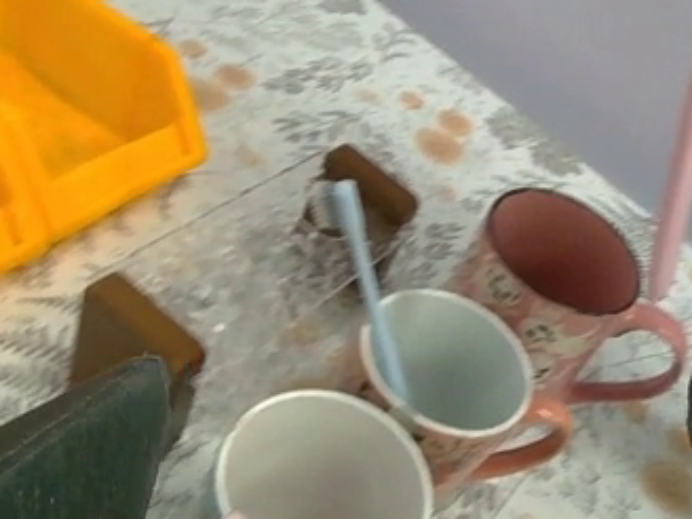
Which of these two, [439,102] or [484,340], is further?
[439,102]

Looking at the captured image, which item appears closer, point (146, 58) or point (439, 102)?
point (146, 58)

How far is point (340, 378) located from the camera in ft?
1.35

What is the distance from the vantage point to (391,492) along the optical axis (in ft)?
1.20

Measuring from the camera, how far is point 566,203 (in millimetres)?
483

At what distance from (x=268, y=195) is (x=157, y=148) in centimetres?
8.9

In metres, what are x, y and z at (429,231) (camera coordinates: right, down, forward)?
(0.059, -0.020, 0.627)

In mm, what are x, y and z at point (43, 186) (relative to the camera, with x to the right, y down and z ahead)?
(-151, -37, 477)

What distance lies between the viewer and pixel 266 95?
67.7cm

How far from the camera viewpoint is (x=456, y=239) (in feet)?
2.07

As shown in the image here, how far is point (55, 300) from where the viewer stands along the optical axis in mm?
495

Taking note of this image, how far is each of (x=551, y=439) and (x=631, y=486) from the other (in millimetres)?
121

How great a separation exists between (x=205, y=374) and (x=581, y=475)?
0.731ft

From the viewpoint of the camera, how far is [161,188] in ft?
1.89

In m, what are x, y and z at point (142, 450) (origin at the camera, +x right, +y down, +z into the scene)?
(-0.030, 0.029, 0.142)

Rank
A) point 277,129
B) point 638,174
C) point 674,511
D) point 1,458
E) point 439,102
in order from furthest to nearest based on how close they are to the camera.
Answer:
1. point 638,174
2. point 439,102
3. point 277,129
4. point 674,511
5. point 1,458

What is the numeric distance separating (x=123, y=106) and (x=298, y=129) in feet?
0.44

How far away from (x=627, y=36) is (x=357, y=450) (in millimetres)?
529

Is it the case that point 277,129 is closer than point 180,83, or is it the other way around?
point 180,83

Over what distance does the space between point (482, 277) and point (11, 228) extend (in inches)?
9.23

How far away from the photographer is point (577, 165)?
747 millimetres

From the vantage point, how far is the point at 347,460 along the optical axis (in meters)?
0.38

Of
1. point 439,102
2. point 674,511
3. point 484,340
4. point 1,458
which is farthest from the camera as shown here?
point 439,102
